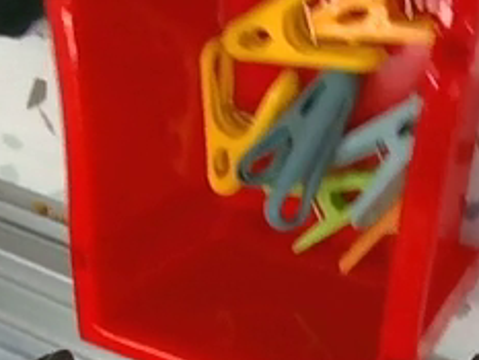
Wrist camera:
- right or left: where does the yellow peg near [350, 17] have to go to get to the yellow clip near [272, 33]?
- Left.
- Up or down in the image: which way must the teal clip near [290, 157] move to reach the yellow peg near [350, 17]?
- Up.
- To bring the yellow clip near [272, 33] over to the teal clip near [290, 157], does the robot need to move it down or up in the image?
- Down.
